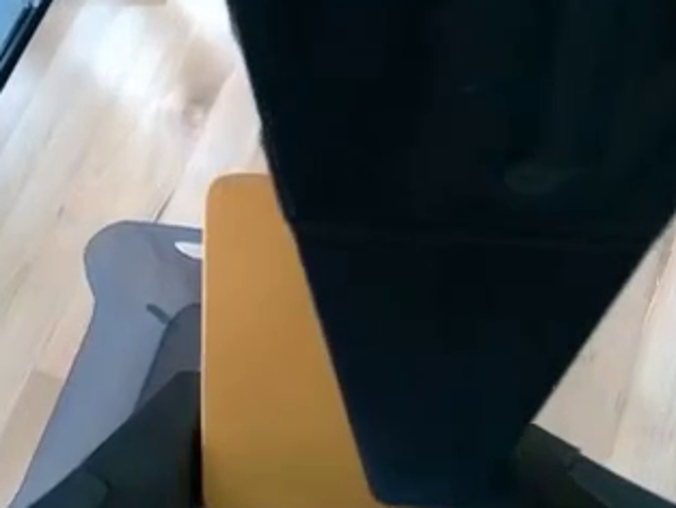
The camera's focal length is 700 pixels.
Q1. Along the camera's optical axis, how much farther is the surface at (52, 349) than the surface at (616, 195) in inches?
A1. Roughly 15.0 inches.

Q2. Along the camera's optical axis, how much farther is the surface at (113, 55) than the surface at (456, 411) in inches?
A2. Roughly 19.5 inches.

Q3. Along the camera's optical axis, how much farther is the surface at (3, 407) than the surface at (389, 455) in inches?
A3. Roughly 13.8 inches.

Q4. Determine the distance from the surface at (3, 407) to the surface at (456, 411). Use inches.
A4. Roughly 16.9 inches.

